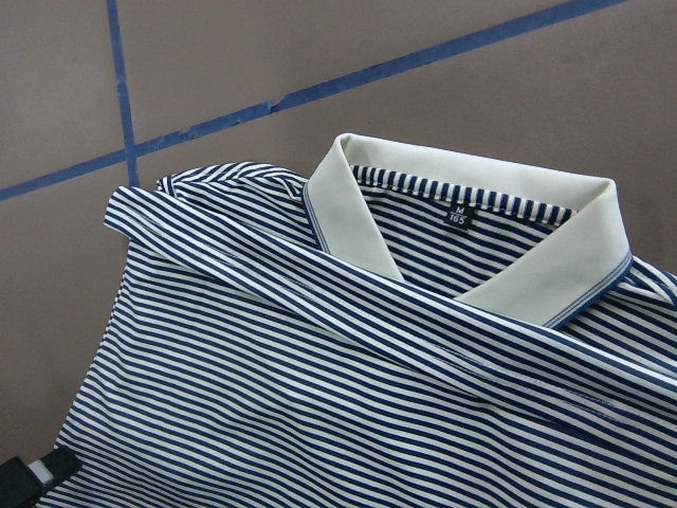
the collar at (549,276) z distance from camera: 10.1 inches
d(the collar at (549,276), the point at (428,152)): 3.8 inches
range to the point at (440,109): 11.6 inches
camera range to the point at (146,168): 14.5 inches
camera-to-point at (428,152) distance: 11.2 inches
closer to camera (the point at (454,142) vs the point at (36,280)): The point at (454,142)
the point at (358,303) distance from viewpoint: 11.3 inches
